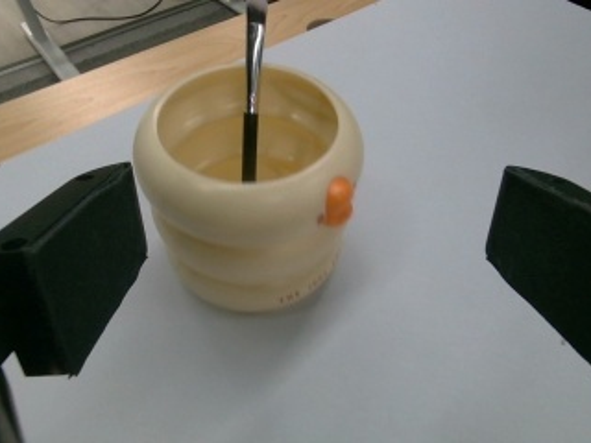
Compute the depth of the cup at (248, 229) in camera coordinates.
15.3 centimetres
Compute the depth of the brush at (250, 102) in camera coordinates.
19.0 centimetres
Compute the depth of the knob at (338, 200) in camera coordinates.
15.8 centimetres
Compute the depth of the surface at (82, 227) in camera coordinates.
7.3 centimetres
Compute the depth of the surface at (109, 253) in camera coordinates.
8.1 centimetres
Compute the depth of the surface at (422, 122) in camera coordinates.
32.6 centimetres
